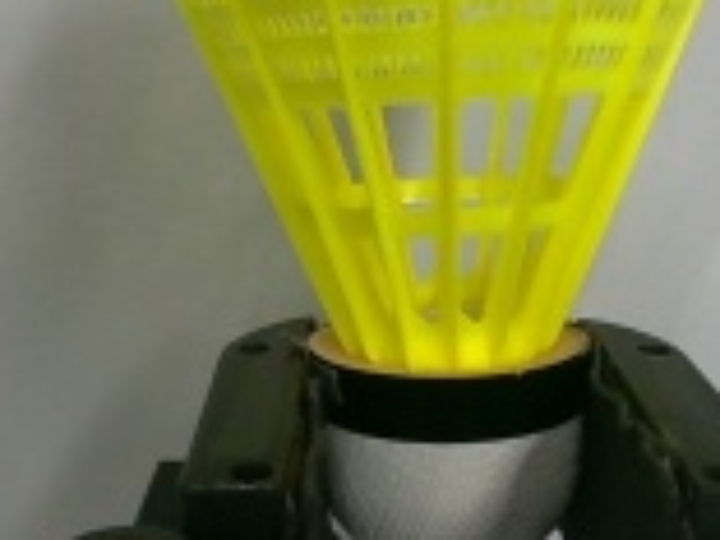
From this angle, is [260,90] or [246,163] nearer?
[260,90]

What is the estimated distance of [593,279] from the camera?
0.147 m

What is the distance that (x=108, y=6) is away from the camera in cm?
14.6

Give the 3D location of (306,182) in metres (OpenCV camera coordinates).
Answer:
(-0.005, -0.007, 0.089)

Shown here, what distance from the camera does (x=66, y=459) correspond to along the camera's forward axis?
0.457ft

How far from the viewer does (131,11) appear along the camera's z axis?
146 millimetres

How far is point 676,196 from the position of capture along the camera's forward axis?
0.491ft

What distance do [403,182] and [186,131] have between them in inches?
2.53

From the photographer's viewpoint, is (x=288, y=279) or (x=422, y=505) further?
(x=288, y=279)

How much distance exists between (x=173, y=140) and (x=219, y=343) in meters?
0.030

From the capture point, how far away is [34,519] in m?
0.138

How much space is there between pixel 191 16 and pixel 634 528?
0.058m

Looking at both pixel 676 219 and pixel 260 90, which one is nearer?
pixel 260 90

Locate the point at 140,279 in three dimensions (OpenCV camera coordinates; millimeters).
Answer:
(-31, 2, 143)

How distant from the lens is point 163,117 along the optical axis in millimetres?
145

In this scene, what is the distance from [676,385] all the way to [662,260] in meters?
0.061

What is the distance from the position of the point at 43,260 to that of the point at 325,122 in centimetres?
7.0

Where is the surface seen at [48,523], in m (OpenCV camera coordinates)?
(-0.044, 0.036, 0.138)

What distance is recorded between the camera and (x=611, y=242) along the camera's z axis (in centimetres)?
14.8

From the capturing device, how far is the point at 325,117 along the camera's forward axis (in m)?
0.087

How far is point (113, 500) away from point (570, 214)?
0.273ft
